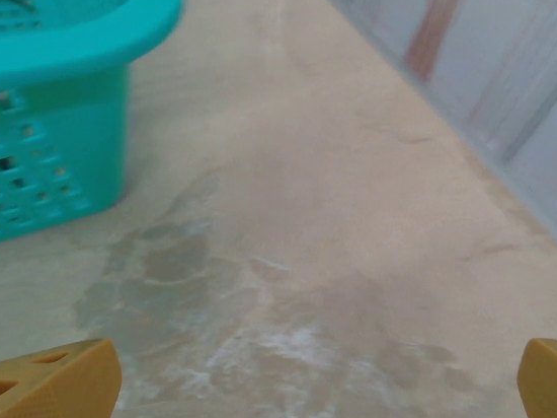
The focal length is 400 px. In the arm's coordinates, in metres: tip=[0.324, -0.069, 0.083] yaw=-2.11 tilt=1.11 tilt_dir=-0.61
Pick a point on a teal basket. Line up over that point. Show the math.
Teal basket: pixel (70, 30)
Going straight down, the gripper lands at: (290, 413)
Gap right in the image ≈ -0.065 m
Gap up in the image ≈ 0.059 m
Image right, in the arm's axes = (cos(yaw), sin(yaw)) = (cos(-2.11), sin(-2.11)) = (-0.513, -0.858)
Image up, in the arm's axes = (-sin(yaw), cos(yaw)) = (0.858, -0.513)
Move = gap right × image right + gap up × image up = -0.065 × (-0.513, -0.858) + 0.059 × (0.858, -0.513) = (0.084, 0.026) m
New position = tip + move = (0.324, -0.069) + (0.084, 0.026) = (0.408, -0.043) m
Length of the move = √(0.084² + 0.026²) = 0.088 m
Lined up already (within 0.02 m)? 0.088 ≥ 0.02, so no
